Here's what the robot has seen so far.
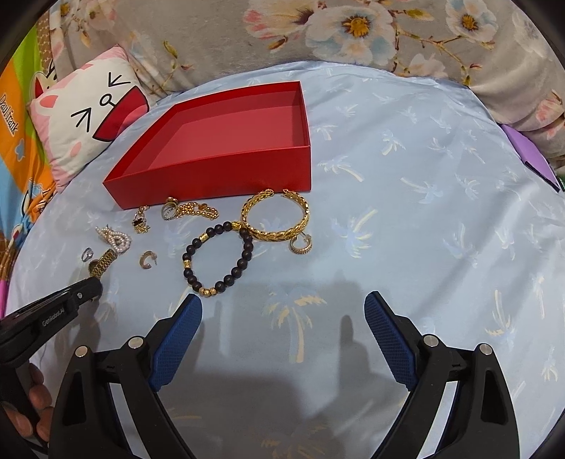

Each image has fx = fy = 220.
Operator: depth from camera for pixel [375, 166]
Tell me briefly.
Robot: That's 22.7 cm.
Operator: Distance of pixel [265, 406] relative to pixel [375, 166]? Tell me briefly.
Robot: The distance is about 24.8 cm.
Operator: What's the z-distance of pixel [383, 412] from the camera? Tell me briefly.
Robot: The depth is 8.8 cm.
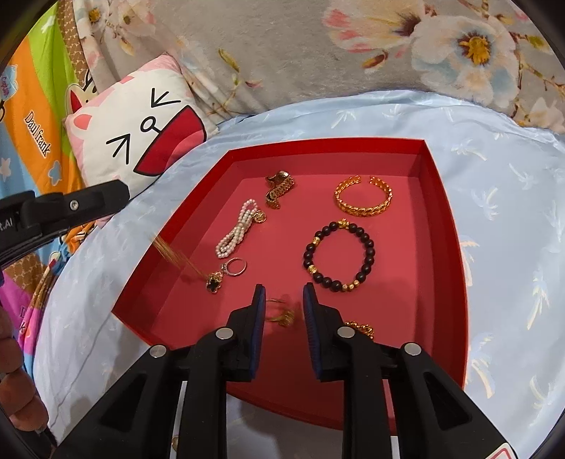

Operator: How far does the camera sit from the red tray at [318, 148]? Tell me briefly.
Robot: I'd say 23.6 cm.
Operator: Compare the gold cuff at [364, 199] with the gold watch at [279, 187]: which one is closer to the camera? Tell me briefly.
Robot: the gold cuff
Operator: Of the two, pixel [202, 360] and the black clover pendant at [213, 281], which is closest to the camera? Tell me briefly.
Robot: Should be pixel [202, 360].
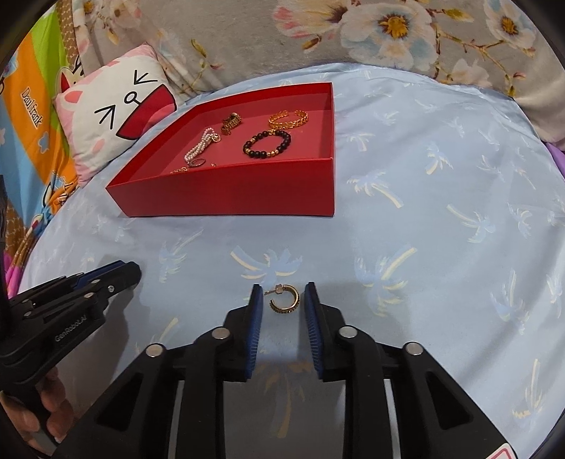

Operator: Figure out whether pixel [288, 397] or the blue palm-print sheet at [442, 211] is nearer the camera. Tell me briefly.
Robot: Pixel [288, 397] sits closer.
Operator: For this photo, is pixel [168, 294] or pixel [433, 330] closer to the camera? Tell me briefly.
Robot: Pixel [433, 330] is nearer.
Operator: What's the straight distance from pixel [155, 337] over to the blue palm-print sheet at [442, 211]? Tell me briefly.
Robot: The distance is about 24.1 cm.
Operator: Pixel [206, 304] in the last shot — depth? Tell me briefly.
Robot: Looks like 13.4 cm.
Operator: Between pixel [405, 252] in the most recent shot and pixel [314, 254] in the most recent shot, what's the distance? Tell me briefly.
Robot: Approximately 6.3 cm.
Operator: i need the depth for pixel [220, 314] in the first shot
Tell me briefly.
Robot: It's roughly 14.4 cm from the lens.
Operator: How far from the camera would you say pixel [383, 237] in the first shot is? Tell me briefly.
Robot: Around 16.8 cm.
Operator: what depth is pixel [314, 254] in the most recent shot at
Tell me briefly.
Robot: I'd estimate 14.6 cm.
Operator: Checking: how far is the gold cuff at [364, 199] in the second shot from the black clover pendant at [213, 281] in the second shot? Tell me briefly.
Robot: ~16.7 cm
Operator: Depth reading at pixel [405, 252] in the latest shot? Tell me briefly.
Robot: 13.1 cm from the camera.
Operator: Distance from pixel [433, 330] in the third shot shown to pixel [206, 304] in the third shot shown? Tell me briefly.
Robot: That's roughly 14.3 cm.
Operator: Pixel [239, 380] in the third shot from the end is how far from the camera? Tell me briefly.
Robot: About 11.4 cm.
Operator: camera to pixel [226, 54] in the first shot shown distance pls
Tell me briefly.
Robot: Depth: 42.9 cm.
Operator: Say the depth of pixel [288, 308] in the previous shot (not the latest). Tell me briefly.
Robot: Around 15.9 cm.
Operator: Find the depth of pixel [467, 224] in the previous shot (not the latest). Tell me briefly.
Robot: It's 15.4 cm away.
